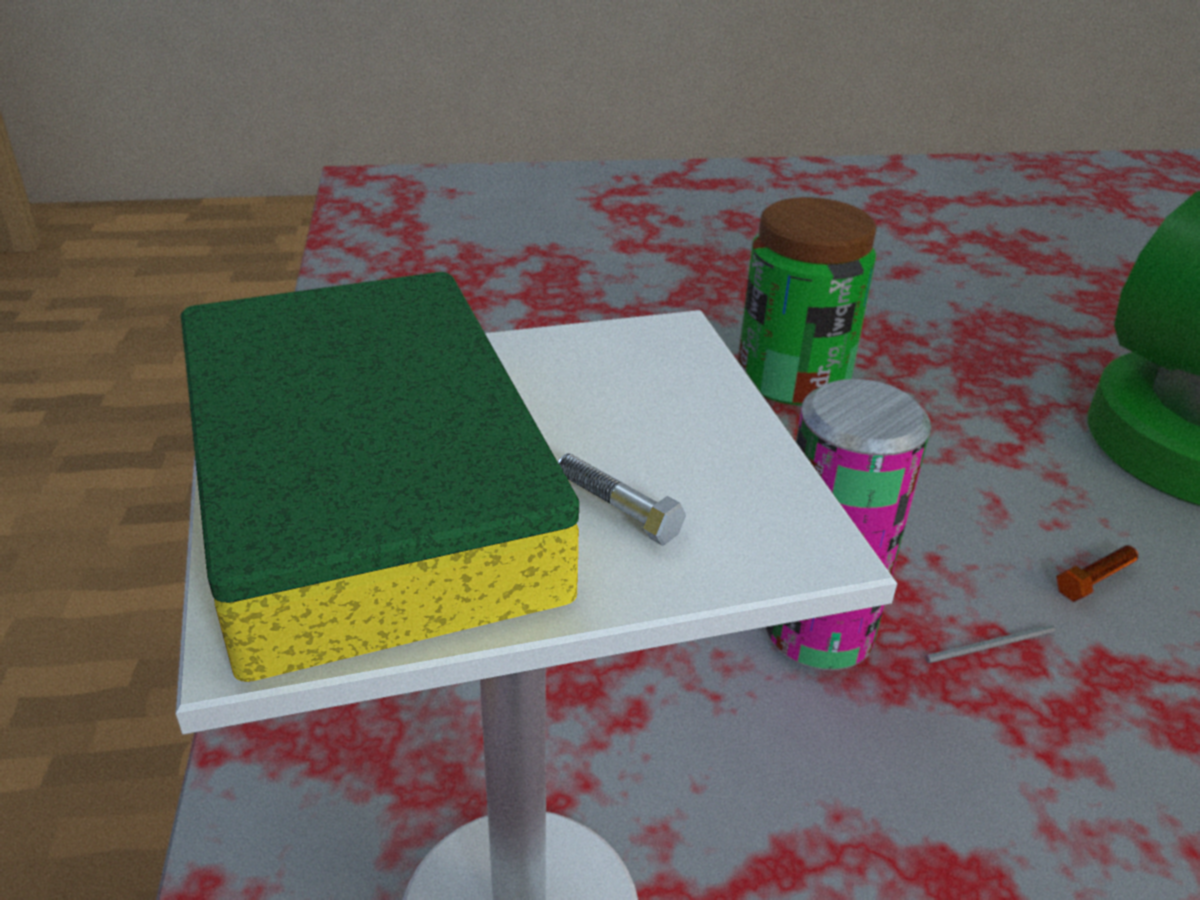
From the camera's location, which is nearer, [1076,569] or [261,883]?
[261,883]

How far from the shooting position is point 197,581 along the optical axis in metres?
0.219

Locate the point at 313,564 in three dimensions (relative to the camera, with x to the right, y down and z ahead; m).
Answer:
(-0.051, 0.020, 0.185)

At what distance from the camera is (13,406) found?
2014 millimetres

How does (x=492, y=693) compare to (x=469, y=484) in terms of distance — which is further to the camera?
(x=492, y=693)

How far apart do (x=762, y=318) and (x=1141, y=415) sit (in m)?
0.230

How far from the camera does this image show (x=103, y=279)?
8.042 feet

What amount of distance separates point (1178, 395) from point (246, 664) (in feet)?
1.928

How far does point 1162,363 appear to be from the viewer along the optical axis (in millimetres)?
615

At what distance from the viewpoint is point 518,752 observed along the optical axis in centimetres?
31.1

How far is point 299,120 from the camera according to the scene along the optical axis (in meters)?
2.770

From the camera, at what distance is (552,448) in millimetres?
261

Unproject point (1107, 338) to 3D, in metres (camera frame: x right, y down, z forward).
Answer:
(0.372, -0.082, 0.758)

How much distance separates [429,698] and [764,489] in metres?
0.269

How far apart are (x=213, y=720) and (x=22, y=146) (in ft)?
9.894

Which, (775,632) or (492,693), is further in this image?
(775,632)

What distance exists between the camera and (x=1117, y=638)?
0.512 metres
